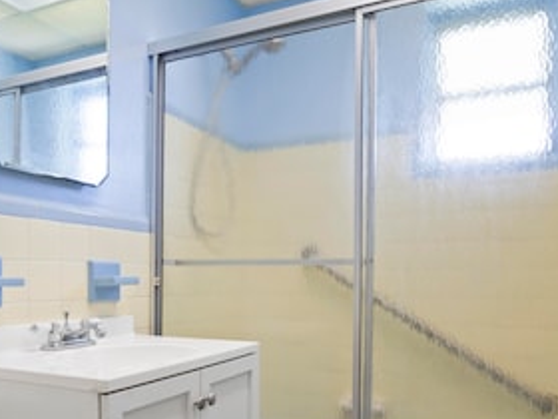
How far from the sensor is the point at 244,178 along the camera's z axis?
6.51ft

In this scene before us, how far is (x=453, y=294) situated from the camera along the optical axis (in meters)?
1.56

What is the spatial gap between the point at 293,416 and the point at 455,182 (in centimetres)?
94

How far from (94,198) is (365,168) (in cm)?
88

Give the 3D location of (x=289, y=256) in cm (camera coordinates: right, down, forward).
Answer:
(3, 18, 182)

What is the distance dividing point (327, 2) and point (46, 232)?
115cm

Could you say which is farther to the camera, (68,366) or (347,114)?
(347,114)

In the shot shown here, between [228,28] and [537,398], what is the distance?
1.59m

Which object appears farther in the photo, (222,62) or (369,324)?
(222,62)

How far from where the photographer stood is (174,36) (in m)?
2.07

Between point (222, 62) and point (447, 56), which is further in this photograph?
point (222, 62)

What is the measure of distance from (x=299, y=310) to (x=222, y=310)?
1.03ft

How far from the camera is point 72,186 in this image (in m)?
1.60

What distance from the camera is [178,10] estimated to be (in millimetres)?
2223

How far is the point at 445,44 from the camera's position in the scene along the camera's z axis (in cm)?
167

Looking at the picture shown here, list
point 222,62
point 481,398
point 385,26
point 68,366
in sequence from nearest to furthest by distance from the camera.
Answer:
point 68,366
point 481,398
point 385,26
point 222,62

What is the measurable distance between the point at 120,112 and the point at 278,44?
0.61 metres

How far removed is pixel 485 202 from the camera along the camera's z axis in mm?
1560

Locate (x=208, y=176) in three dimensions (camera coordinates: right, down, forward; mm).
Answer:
(-281, -113, 2036)

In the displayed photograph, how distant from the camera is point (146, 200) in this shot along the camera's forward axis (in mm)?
1928

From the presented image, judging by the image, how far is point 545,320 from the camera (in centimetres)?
146

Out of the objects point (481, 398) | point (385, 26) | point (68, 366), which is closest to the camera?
point (68, 366)

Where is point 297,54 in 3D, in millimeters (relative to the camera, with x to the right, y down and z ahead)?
(59, -522, 1929)
